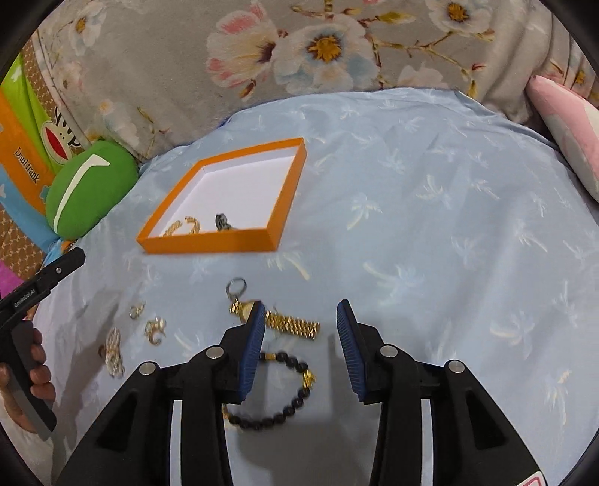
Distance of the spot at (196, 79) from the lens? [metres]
About 0.386 m.
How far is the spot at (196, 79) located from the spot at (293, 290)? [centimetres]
It's about 52.9 cm.
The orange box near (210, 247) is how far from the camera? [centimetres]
23.9 cm or so.
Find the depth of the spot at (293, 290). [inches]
It's roughly 7.6 in from the lens.
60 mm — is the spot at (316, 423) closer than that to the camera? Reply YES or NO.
NO
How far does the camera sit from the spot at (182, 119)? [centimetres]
About 47.4 cm from the camera.
